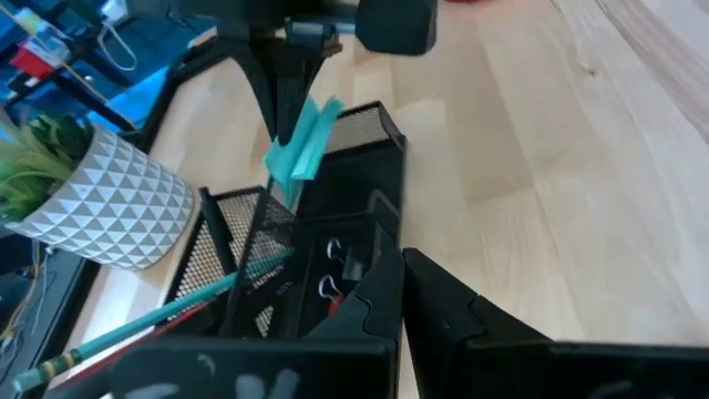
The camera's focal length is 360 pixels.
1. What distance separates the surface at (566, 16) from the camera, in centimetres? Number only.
31.6
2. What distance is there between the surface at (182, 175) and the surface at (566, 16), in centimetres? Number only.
48.4
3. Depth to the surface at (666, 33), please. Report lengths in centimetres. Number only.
26.2
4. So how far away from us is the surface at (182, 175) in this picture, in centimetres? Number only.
49.7
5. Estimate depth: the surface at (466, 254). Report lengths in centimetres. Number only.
24.7
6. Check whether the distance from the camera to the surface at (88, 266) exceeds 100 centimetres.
Nope
